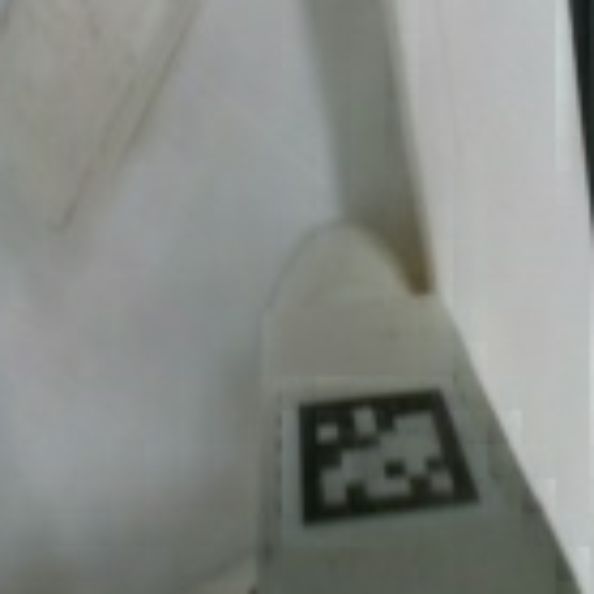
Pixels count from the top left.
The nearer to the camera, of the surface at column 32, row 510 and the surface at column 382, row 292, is the surface at column 382, row 292.
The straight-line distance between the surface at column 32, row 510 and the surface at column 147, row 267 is 40mm.
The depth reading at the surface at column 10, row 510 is 149mm.
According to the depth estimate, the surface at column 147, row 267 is 139mm from the camera.
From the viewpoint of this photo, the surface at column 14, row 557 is 151mm away.
